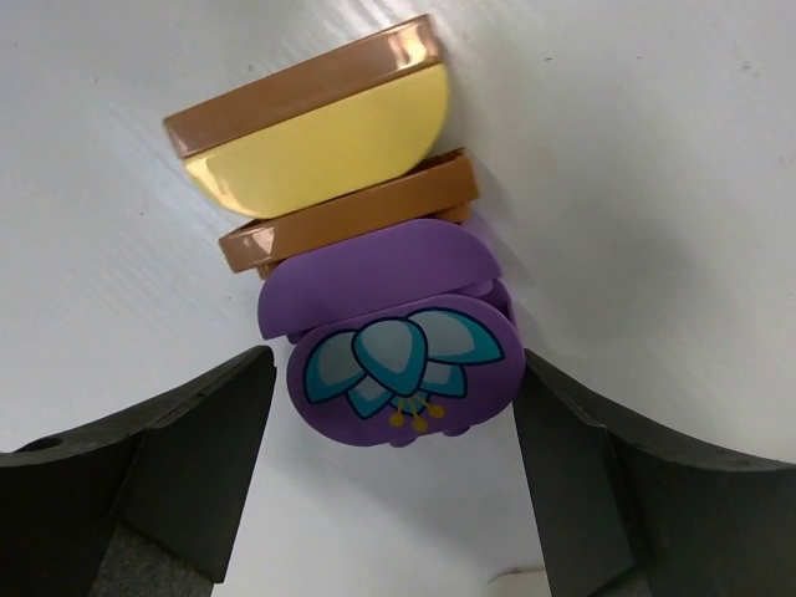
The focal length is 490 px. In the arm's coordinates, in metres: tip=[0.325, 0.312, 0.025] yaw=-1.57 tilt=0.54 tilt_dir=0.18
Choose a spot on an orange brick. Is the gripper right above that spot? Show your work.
Orange brick: at (361, 217)
Going straight down, the gripper lands at: (389, 357)
Error right in the image: about -0.003 m
Error up in the image: about 0.047 m
Image right, in the arm's axes = (cos(yaw), sin(yaw)) = (cos(-1.57), sin(-1.57)) = (0.001, -1.000)
Image up, in the arm's axes = (-sin(yaw), cos(yaw)) = (1.000, 0.001)
Move = error right * image right + error up * image up = -0.003 * (0.001, -1.000) + 0.047 * (1.000, 0.001) = (0.047, 0.003) m
New position = tip + move = (0.325, 0.312) + (0.047, 0.003) = (0.372, 0.315) m
Distance to move = sqrt(0.047^2 + 0.003^2) = 0.047 m
Lined up (within 0.02 m)? 0.047 >= 0.02, so no
